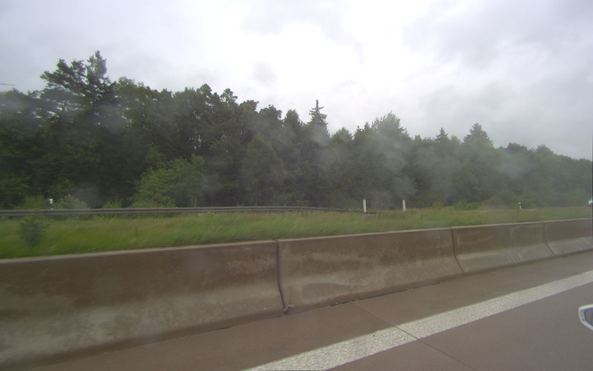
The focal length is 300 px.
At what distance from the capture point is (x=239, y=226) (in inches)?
160

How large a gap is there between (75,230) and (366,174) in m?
58.2

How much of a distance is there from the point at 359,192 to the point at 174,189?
106 feet

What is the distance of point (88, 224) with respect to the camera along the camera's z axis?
12.6 feet

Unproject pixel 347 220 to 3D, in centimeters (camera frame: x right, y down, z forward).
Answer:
(79, 51, 488)

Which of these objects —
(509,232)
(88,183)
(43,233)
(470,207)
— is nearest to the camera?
(43,233)

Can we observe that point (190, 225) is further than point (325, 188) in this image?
No

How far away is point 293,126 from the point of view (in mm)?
57815

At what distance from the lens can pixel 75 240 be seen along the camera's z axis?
3116 mm

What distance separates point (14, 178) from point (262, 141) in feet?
104

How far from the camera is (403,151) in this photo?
64.2 meters

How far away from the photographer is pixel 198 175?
1717 inches

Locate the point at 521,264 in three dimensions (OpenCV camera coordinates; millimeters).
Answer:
(4453, 1469, 6082)

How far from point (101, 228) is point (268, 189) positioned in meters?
46.2

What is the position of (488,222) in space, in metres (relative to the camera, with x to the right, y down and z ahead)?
(3.97, 0.69, 6.36)

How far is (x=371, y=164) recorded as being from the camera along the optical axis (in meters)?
58.8

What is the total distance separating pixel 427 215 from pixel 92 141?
47.5m

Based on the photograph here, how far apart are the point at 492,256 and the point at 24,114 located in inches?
2180

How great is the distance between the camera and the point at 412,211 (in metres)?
7.45

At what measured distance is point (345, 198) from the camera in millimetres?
54803

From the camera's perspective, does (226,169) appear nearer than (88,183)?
No

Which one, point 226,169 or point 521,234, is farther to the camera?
point 226,169

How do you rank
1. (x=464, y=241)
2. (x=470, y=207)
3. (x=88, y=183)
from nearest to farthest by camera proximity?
(x=464, y=241)
(x=470, y=207)
(x=88, y=183)
